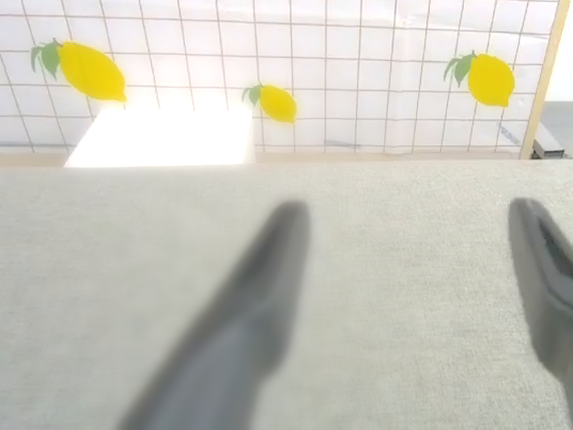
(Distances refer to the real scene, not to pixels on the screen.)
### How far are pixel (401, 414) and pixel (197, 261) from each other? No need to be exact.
118 millimetres

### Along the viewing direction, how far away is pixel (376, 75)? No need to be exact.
786 millimetres

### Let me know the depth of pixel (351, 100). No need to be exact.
814 millimetres

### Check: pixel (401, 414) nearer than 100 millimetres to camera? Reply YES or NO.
NO

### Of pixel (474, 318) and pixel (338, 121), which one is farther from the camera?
pixel (338, 121)

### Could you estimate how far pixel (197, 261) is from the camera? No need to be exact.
253 millimetres

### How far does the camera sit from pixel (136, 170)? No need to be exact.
331 millimetres

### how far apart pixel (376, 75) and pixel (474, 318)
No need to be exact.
634 millimetres

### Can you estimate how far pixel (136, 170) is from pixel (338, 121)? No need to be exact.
552 millimetres

